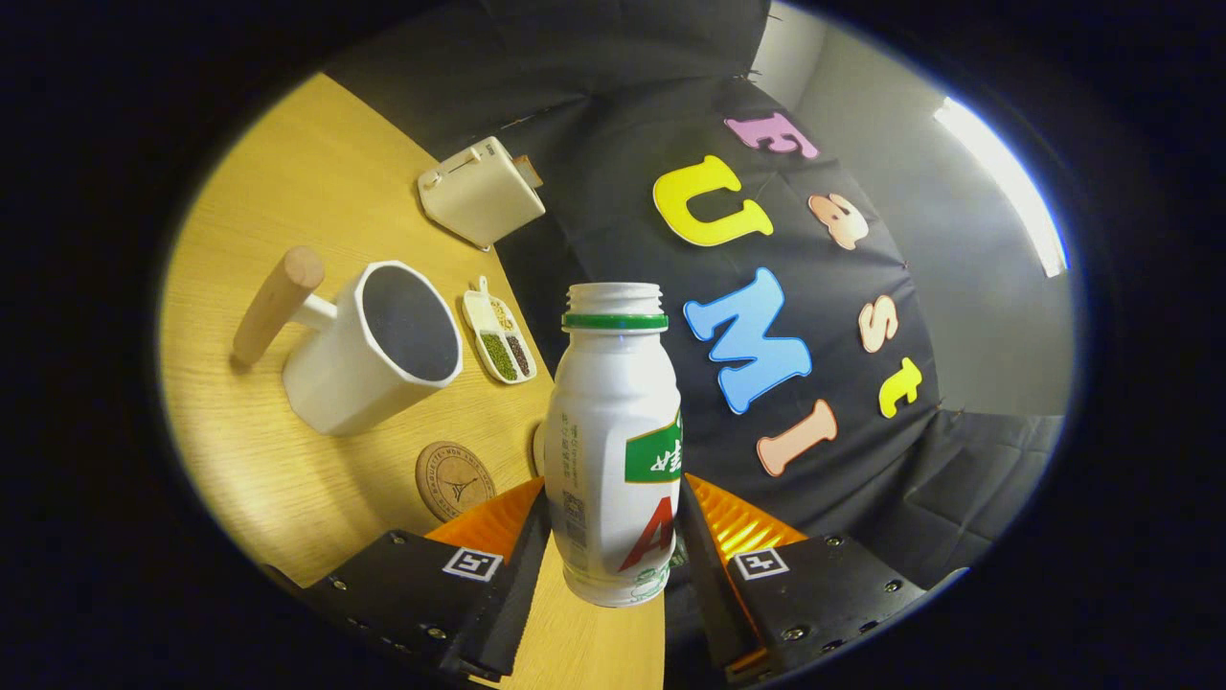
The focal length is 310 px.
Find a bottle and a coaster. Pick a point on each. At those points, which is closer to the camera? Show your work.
Bottle: at (610, 427), depth: about 9.2 cm
Coaster: at (453, 475), depth: about 21.7 cm
Depths: 9.2 < 21.7
Closer: bottle
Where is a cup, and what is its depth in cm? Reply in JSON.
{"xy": [380, 357], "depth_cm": 10.2}
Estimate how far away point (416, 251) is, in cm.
34.1
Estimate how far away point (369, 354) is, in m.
0.100
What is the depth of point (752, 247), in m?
0.703
